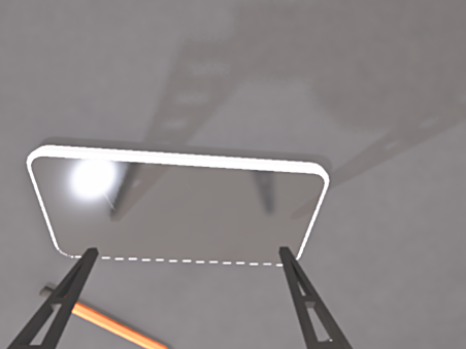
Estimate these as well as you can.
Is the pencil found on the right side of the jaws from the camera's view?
nope
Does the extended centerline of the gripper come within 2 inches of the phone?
yep
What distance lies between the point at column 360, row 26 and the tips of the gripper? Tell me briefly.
I'd put it at 4.8 inches.
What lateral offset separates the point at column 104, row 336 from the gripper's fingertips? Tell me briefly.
Just about 3.2 inches to the left.
